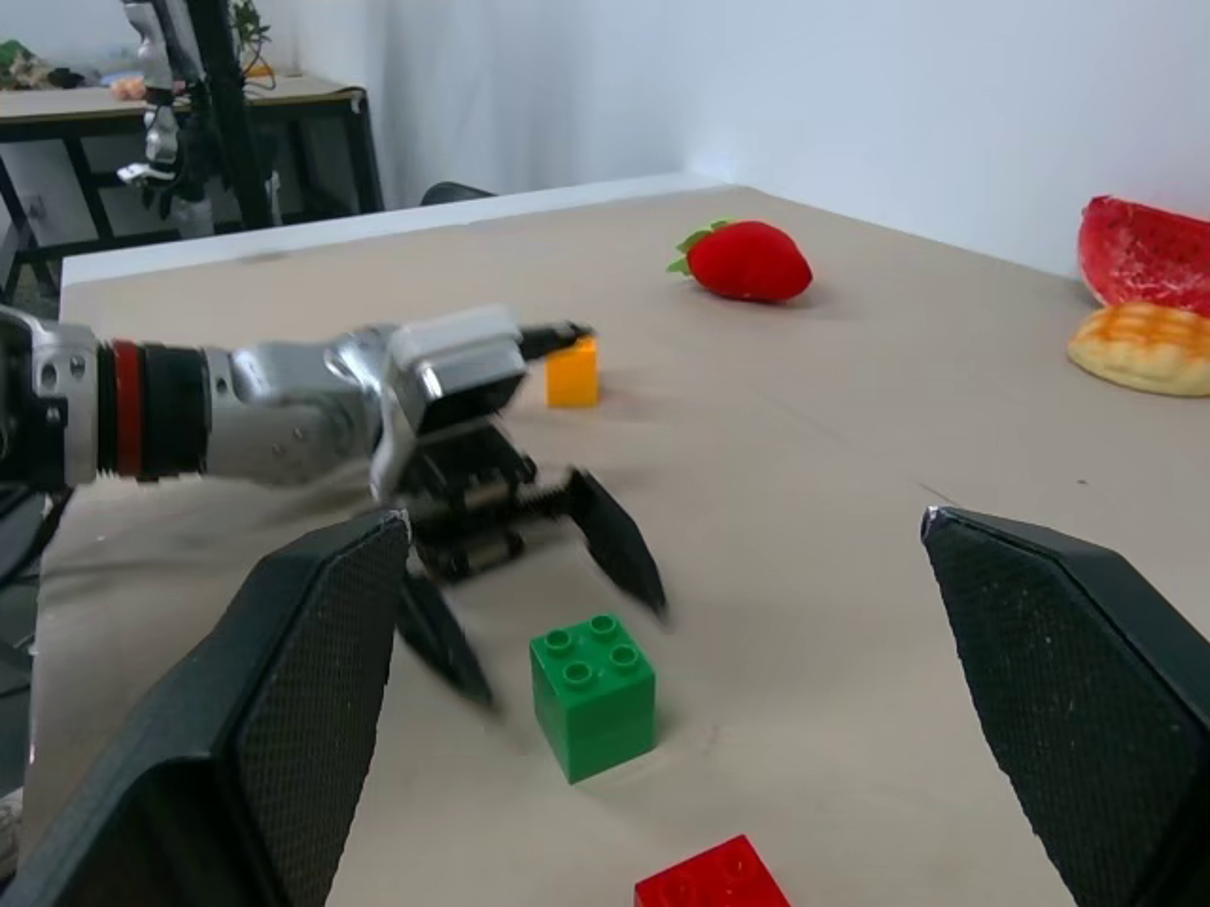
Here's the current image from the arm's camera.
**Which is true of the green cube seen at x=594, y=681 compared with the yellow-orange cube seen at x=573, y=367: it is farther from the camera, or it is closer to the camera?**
closer

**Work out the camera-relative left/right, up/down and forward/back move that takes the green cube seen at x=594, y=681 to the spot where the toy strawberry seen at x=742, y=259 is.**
0.111 m right / 0.216 m up / 0.352 m forward

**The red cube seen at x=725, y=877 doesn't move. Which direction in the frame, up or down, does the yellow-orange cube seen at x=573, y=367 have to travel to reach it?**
down

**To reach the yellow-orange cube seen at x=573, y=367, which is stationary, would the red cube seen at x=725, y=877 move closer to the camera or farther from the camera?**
farther

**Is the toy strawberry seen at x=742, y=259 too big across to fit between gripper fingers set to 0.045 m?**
yes

